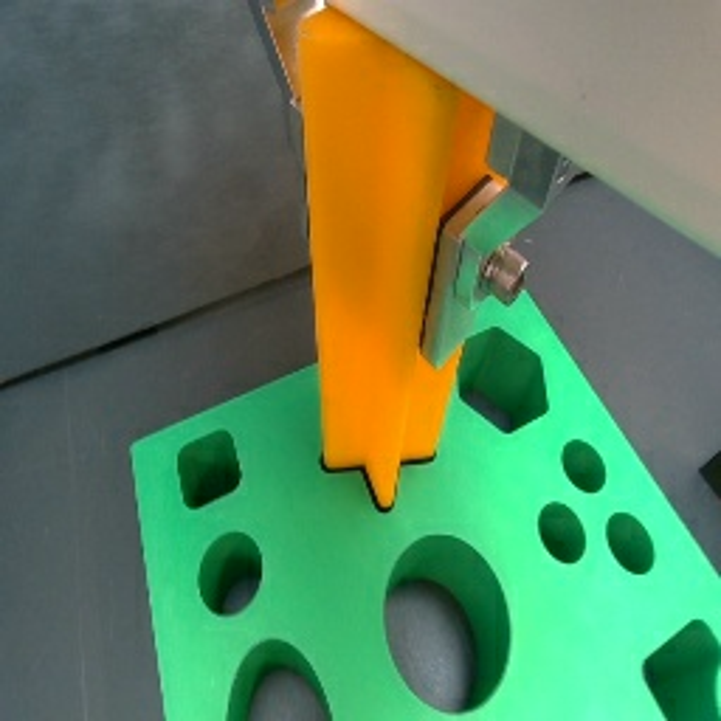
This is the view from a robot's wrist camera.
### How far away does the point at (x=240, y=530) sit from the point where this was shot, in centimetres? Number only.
19.4

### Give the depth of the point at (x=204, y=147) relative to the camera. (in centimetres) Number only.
29.5

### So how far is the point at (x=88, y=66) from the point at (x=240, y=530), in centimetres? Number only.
23.4

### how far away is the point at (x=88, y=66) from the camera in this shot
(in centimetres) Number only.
26.7

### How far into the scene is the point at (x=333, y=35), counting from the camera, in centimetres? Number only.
8.9

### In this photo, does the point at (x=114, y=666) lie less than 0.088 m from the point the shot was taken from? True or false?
false

